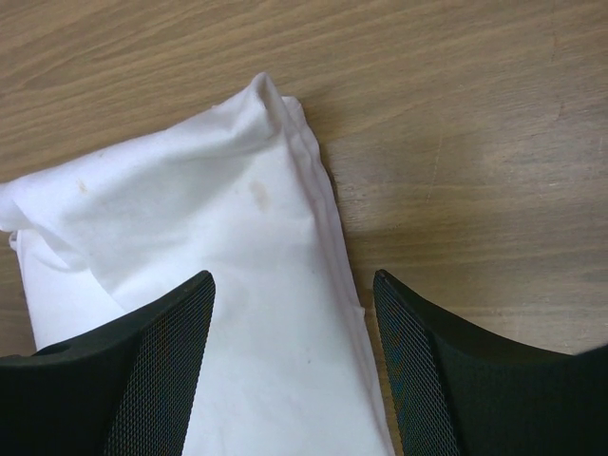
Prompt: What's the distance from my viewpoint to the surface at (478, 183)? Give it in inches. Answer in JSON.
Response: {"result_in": 7.2}

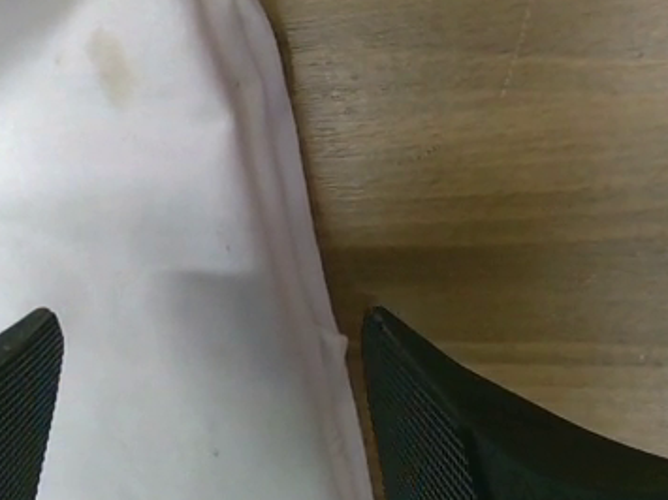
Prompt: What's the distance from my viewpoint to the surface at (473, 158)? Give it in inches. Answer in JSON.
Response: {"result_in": 6.7}

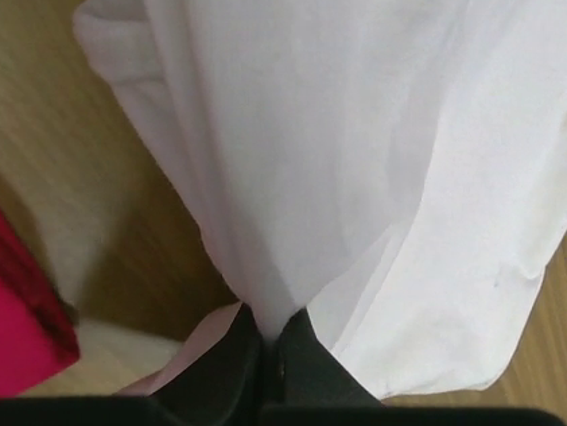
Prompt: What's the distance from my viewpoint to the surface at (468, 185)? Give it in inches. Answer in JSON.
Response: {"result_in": 9.5}

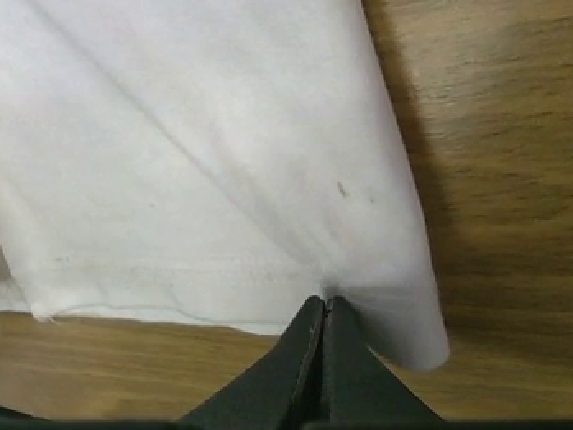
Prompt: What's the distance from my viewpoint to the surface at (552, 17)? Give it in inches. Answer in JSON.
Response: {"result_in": 3.8}

